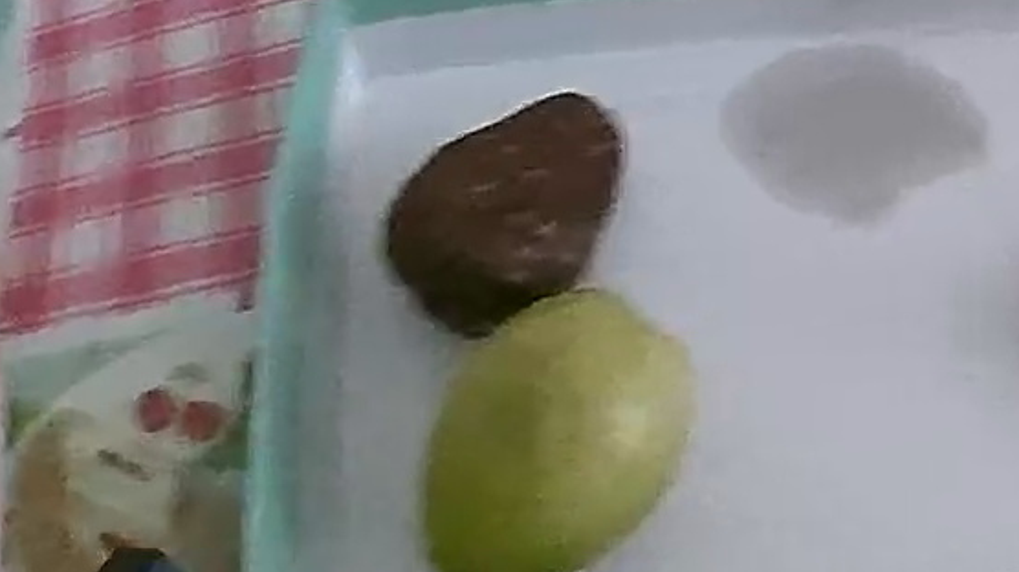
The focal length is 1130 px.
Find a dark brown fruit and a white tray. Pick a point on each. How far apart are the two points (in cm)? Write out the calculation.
Dark brown fruit: pixel (503, 213), depth: about 20.0 cm
White tray: pixel (909, 437), depth: about 20.1 cm
Offset across the image: about 8.5 cm
Depth offset = 20.1 - 20.0 = 0.1 cm
Straight-line distance = sqrt(offset across the image^2 + depth offset^2) = sqrt(8.5^2 + 0.1^2) = 8.5 cm
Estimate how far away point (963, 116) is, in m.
0.24
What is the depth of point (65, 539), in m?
0.20
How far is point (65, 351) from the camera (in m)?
0.22
